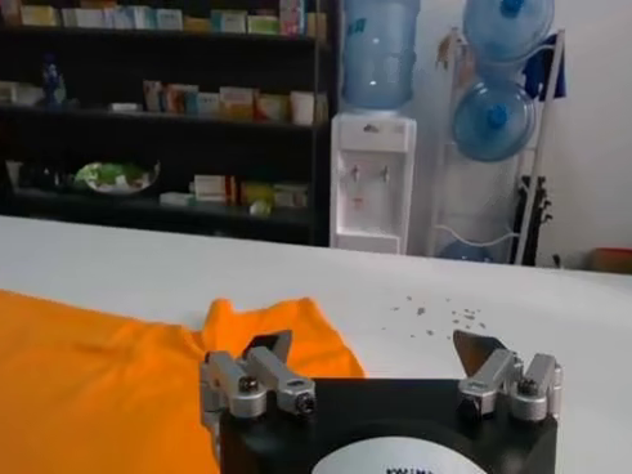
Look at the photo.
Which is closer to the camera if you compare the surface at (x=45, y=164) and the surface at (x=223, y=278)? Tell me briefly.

The closer one is the surface at (x=223, y=278).

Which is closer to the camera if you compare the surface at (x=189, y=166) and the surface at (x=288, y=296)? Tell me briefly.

The closer one is the surface at (x=288, y=296).

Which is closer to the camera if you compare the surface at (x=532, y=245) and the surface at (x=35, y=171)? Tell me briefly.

The closer one is the surface at (x=532, y=245).

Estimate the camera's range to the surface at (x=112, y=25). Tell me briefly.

5.6 feet or so.

